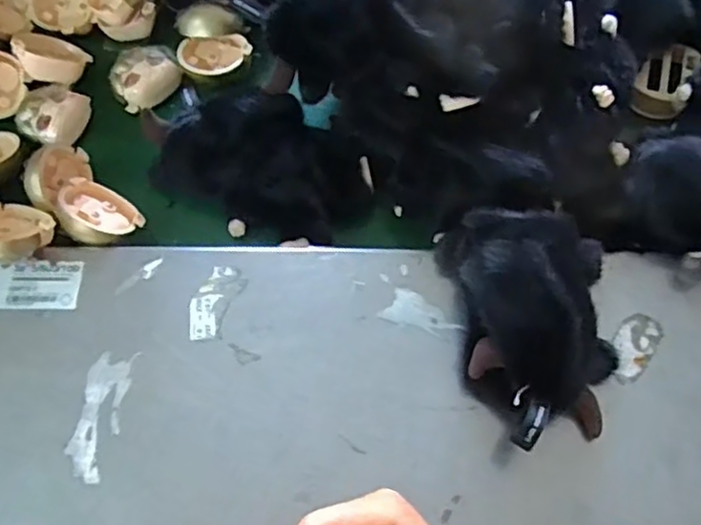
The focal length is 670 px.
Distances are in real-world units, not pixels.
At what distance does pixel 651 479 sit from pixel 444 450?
0.11m

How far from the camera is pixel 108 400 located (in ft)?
1.21

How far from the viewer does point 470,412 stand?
36.1 cm

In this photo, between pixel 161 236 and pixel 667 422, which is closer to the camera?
pixel 667 422

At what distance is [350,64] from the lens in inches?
16.30

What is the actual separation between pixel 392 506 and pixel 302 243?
0.22 meters

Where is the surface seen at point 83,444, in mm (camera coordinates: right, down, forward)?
(-143, 97, 359)

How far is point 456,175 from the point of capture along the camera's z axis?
0.40 meters

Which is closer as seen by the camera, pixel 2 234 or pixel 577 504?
pixel 577 504

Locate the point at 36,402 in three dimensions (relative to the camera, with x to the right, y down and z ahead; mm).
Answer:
(-172, 77, 369)

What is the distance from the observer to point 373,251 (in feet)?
1.34

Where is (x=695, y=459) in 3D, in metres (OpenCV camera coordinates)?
(0.180, 0.103, 0.349)

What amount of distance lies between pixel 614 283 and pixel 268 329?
0.667ft

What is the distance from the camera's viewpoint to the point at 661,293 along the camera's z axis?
0.39 m

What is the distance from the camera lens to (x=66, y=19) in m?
0.50

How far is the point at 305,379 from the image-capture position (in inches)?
14.53

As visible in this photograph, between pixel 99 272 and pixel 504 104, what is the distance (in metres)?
0.26

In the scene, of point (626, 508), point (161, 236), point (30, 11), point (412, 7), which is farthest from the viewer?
point (30, 11)

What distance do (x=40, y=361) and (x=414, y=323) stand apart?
0.21m

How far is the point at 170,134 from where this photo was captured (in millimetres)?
427

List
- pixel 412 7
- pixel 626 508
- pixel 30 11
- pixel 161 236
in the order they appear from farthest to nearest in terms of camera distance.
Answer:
1. pixel 30 11
2. pixel 161 236
3. pixel 412 7
4. pixel 626 508

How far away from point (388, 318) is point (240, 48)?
0.764 ft

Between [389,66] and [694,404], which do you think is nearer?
[694,404]
